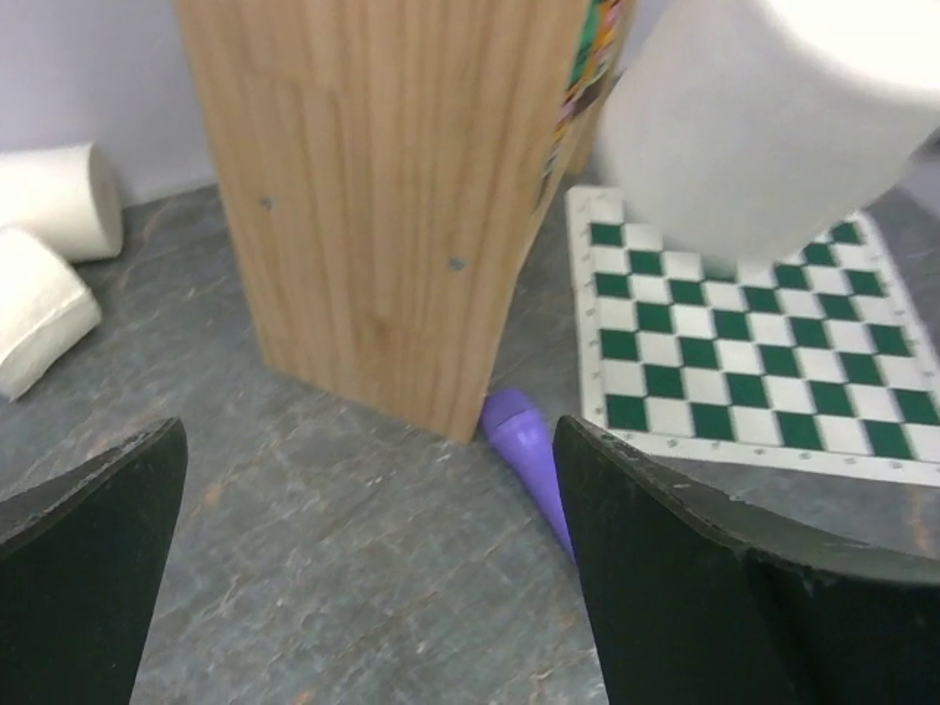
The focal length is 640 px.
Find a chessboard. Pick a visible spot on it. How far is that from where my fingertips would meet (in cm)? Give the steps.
Where the fingertips would meet: at (370, 433), depth ~ 14.9 cm
Chessboard: at (760, 366), depth ~ 58.5 cm
Ahead = object depth - fingertip depth = 58.5 - 14.9 = 43.6 cm
Right of the fingertips ~ 35.5 cm
Down from the fingertips ~ -0.8 cm
Distance = sqrt(ahead**2 + right**2 + down**2) = sqrt(43.6**2 + 35.5**2 + (-0.8)**2) = 56.2 cm
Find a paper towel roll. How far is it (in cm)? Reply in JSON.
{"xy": [3, 307], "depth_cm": 50.4}
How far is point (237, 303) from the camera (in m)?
0.63
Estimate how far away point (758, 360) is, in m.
0.59
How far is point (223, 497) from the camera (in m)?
0.51
